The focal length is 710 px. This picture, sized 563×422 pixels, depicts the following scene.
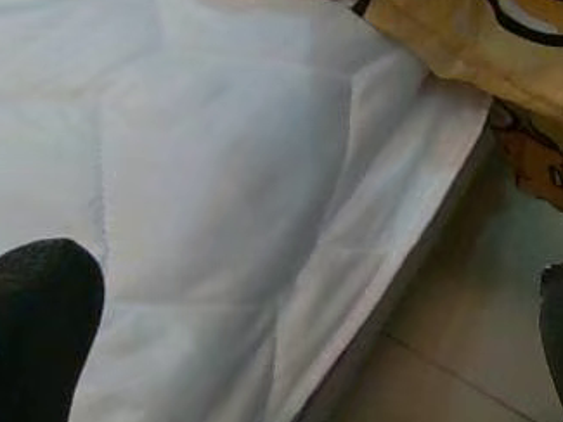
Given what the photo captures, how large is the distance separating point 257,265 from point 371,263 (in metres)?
0.080

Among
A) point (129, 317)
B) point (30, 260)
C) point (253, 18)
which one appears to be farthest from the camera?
point (253, 18)

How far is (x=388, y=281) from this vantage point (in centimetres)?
35.8

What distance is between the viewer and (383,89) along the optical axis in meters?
0.336

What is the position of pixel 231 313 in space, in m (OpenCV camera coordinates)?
(-0.020, 0.042, 0.285)

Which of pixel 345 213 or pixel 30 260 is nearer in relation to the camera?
pixel 30 260

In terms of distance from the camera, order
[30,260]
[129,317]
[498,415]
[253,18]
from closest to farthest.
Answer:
1. [30,260]
2. [129,317]
3. [253,18]
4. [498,415]

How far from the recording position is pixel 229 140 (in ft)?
0.938

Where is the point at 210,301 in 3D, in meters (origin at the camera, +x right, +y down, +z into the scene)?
(-0.028, 0.036, 0.277)

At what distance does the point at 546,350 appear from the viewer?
0.334 ft

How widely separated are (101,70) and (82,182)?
49 millimetres

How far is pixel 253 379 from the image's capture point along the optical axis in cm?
30.1

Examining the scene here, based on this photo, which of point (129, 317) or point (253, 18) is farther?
point (253, 18)

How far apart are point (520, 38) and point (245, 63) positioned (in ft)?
0.460

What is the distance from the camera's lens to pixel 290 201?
0.303 meters

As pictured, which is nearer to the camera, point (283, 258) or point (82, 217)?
point (82, 217)

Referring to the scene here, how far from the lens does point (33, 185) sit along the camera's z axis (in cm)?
26.0

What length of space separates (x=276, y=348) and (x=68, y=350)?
0.231 metres

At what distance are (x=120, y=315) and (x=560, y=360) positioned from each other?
0.189 meters

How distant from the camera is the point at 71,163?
10.47 inches

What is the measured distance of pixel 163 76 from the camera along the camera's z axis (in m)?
0.285

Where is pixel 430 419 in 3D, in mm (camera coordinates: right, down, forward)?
(173, 243, 820)

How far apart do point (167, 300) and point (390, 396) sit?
2.026 feet
